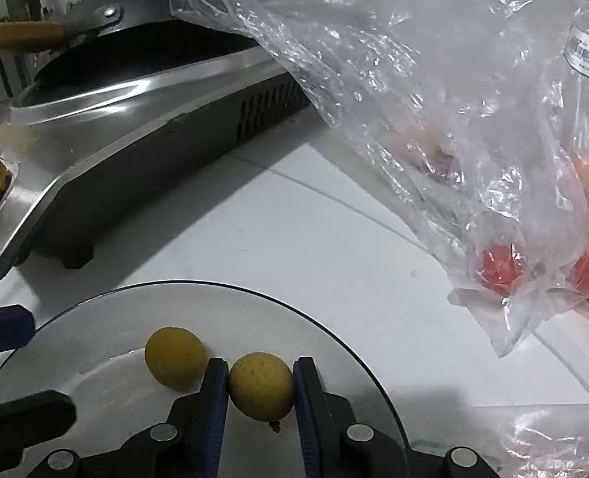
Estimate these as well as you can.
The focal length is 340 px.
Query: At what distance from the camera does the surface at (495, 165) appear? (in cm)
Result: 15.6 cm
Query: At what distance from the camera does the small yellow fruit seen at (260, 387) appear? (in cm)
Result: 10.2 cm
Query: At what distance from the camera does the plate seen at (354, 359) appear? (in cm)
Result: 11.4 cm
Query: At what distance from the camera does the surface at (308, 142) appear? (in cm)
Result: 30.8 cm
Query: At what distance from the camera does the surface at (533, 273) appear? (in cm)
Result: 15.9 cm
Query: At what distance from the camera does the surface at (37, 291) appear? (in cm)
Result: 17.5 cm
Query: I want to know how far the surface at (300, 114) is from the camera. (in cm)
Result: 35.7 cm
